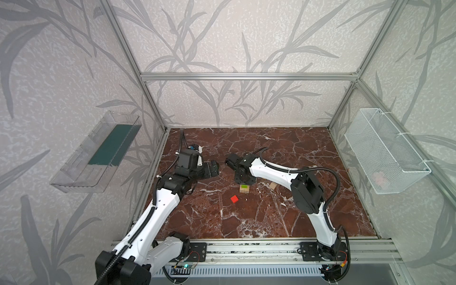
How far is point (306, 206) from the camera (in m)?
0.537
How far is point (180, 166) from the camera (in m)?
0.582
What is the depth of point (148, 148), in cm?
109.6
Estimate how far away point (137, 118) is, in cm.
76.3
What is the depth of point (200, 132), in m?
1.220
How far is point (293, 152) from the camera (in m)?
1.106
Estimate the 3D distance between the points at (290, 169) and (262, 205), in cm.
40.1
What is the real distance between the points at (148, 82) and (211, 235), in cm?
89.4
